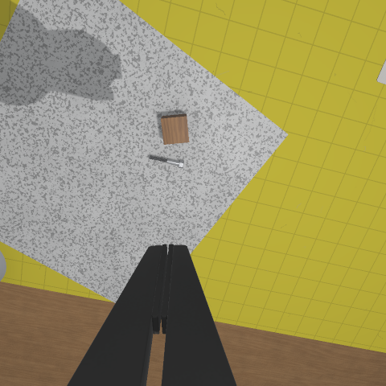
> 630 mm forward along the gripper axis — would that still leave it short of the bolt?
No
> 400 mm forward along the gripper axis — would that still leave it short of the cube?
No
